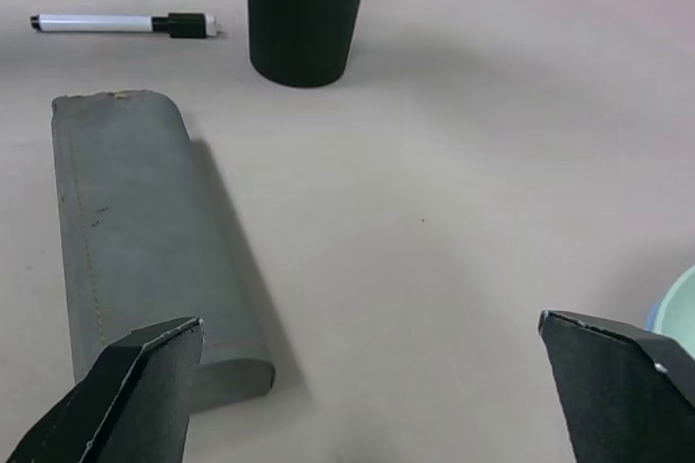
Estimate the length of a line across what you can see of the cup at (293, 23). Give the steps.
Physical size ≈ 5.8 cm
Edge pixels: (248, 23), (355, 23)
Size in pixels = 355 − 248 = 107 px
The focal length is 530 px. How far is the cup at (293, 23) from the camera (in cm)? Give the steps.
Depth = focal length × physical size / size in pixels = 530 × 5.8 / 107 = 28.7 cm
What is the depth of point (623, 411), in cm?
7.7
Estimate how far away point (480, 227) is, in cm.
24.7
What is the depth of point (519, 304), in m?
0.22
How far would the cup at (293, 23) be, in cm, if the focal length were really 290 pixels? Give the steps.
Depth = focal length × physical size / size in pixels = 290 × 5.8 / 107 = 15.7 cm
